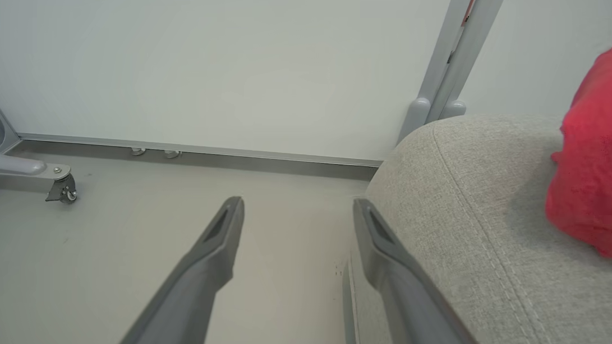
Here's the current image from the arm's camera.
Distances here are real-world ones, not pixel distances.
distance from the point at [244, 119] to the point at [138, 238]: 0.33 metres.
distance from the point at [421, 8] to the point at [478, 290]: 0.44 metres.
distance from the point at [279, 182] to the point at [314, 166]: 0.11 metres.
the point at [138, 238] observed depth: 0.52 metres.
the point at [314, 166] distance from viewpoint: 0.73 metres.
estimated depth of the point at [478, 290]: 0.17 metres.
